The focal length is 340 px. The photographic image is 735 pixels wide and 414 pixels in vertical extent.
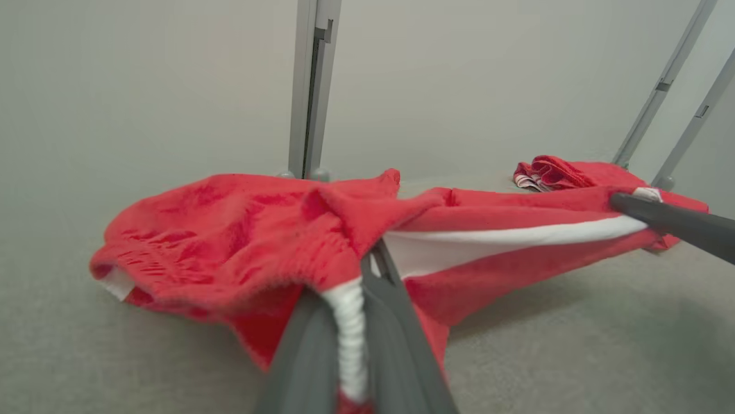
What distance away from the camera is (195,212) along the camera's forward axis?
0.250 meters

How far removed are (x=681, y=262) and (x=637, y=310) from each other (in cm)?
13.5

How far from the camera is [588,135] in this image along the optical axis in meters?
0.988

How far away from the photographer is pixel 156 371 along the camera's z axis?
16.5cm

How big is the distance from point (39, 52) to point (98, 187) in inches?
7.72

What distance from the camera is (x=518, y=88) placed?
0.770 meters

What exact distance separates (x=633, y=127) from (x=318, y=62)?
40.95 inches

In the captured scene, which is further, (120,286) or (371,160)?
(371,160)

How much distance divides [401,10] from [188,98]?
0.367 metres

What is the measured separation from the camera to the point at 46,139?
448 millimetres

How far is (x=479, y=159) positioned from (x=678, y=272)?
55.2 cm

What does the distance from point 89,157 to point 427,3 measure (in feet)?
1.918

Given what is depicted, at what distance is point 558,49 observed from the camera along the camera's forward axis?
76.0cm

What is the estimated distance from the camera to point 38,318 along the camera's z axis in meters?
0.180

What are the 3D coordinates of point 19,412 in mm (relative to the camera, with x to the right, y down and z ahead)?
(-154, 91, 138)

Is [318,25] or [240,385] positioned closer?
[240,385]

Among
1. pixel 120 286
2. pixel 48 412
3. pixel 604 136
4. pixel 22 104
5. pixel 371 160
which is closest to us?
pixel 48 412

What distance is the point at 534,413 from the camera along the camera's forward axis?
0.177 metres

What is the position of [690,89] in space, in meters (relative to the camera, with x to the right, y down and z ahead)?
(0.991, -0.359, 1.024)

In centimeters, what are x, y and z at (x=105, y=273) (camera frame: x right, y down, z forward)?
(-15.3, 3.9, 19.3)

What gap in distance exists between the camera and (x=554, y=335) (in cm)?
22.6

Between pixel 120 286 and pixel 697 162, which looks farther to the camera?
pixel 697 162

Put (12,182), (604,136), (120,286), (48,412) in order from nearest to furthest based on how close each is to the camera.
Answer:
(48,412) < (120,286) < (12,182) < (604,136)
